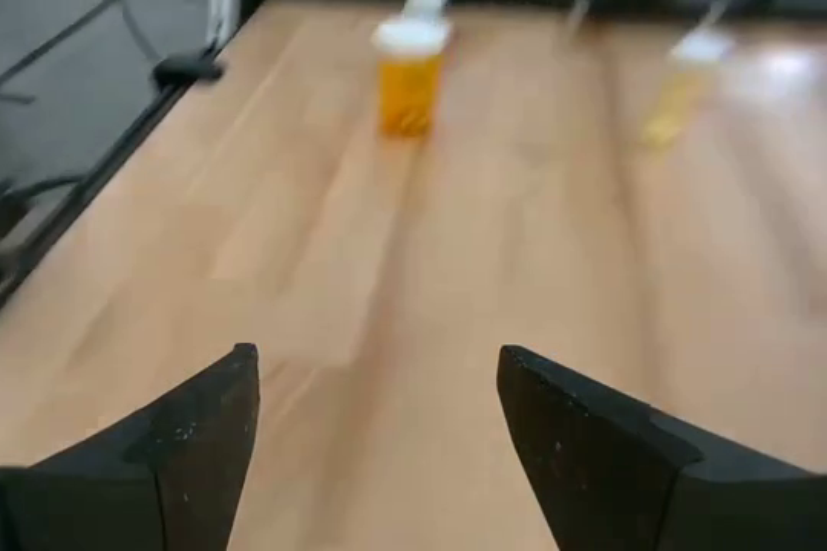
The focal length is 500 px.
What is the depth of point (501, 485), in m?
0.197
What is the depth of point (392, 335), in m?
0.246
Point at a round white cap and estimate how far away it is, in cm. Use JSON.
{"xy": [409, 37], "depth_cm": 30.6}
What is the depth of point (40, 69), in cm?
216.9
